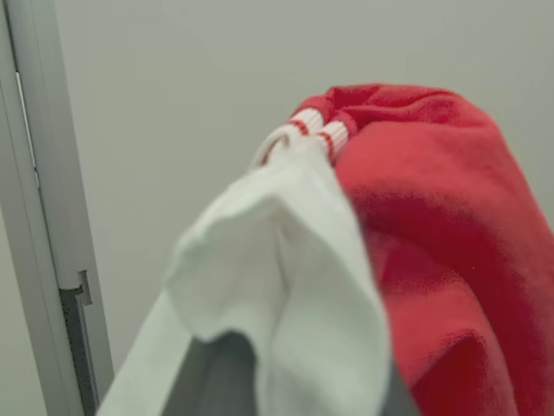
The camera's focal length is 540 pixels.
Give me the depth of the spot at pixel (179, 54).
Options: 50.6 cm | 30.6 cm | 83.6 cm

50.6 cm

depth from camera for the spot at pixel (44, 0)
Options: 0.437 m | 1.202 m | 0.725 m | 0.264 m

0.437 m

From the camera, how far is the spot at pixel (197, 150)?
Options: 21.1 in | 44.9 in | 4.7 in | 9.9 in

21.1 in

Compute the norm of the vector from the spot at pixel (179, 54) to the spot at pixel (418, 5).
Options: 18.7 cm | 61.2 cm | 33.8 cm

33.8 cm

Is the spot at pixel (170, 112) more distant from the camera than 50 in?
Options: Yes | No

No

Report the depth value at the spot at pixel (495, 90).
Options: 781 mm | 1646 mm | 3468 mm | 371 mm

781 mm

